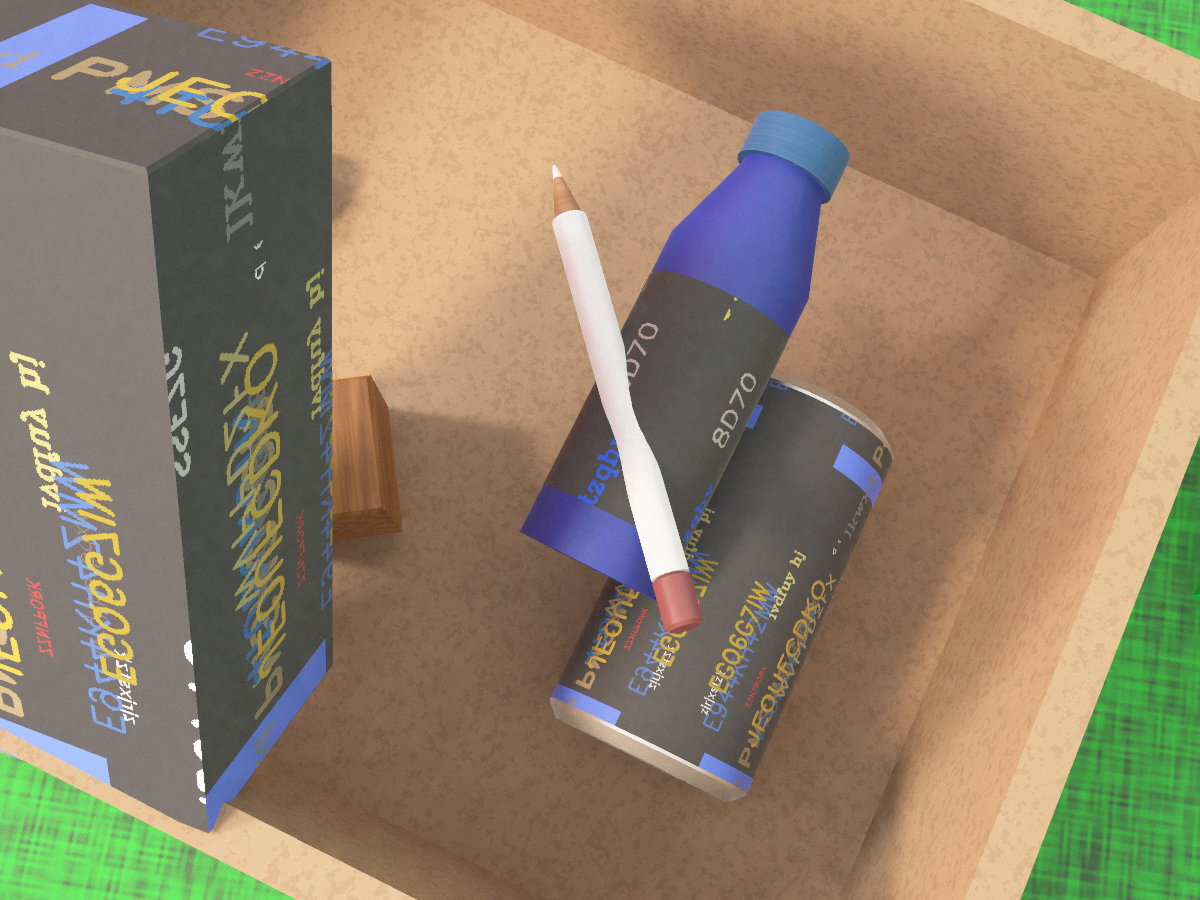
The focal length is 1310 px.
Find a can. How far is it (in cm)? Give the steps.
Location: (746, 594)
Edge pixels: (641, 760), (819, 388)
Span in pixels = √((819 - 641)² + (760 - 388)²) = 412 px
Physical span ≈ 12.1 cm
Depth = focal length × physical span / span in pixels = 1310 × 12.1 / 412 = 38.5 cm
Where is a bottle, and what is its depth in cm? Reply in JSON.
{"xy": [698, 347], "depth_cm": 35.4}
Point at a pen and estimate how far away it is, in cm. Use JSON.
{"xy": [622, 415], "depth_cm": 35.3}
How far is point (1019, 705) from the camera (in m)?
0.337
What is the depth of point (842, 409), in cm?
39.0
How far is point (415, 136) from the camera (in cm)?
47.5
